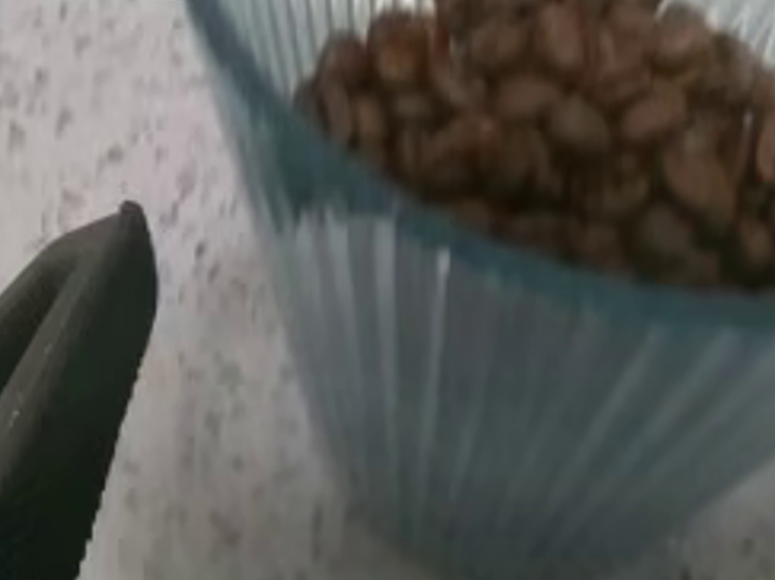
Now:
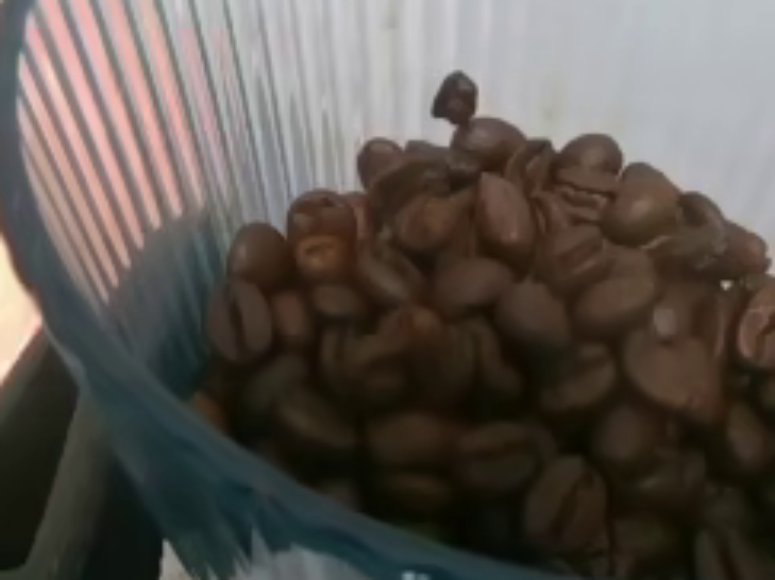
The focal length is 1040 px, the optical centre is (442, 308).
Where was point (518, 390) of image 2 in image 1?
moved
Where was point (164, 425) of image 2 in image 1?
on the gripper
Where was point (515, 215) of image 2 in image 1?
moved
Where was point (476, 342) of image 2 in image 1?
moved
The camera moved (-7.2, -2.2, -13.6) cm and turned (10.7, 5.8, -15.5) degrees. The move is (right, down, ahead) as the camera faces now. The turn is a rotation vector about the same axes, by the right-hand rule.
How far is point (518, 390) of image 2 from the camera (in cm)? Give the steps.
Same point in image 1: it moved, so can't triangulate
Depth ≈ 11.0 cm
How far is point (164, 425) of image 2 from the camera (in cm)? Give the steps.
Same point in image 1: it moves with the camera, so can't triangulate
Depth ≈ 6.6 cm
